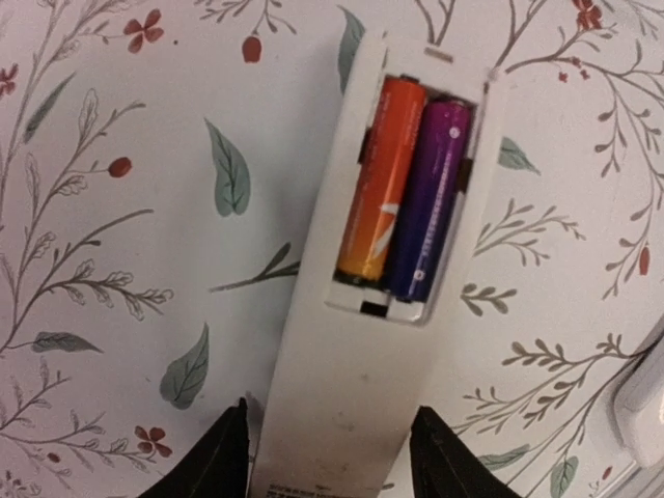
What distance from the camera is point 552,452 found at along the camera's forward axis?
0.103m

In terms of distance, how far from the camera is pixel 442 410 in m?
0.098

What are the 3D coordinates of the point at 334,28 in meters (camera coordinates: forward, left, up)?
(0.084, -0.001, 0.058)

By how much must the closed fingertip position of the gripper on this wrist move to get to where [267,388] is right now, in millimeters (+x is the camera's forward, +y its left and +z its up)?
(3, 18, 10)

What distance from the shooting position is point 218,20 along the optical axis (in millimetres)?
83

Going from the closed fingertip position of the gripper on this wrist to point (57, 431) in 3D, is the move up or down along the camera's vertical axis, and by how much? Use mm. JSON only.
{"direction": "down", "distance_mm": 23}

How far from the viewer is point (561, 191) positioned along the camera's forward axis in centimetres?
9.0

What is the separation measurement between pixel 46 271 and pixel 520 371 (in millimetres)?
158

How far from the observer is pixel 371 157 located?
6.9cm

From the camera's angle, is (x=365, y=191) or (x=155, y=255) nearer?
(x=365, y=191)

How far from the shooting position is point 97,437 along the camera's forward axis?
99 millimetres

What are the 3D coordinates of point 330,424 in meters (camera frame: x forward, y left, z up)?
(0.075, 0.000, -0.042)

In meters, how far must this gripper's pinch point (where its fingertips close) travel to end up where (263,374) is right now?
0.024

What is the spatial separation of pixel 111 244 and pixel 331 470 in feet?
0.285

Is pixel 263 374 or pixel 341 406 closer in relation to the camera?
pixel 341 406

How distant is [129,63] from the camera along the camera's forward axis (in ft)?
0.274

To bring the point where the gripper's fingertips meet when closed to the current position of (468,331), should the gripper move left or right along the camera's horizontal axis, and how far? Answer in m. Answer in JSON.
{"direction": "right", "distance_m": 0.040}

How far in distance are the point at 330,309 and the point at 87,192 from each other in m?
0.079

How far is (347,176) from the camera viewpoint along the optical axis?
6.9 cm

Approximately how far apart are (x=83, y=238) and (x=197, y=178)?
0.043 meters

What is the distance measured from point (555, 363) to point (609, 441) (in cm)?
6.6

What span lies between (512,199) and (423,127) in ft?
0.131

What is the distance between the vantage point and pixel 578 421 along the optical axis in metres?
0.101

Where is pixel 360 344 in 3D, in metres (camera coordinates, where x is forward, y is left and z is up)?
(0.073, -0.007, -0.021)
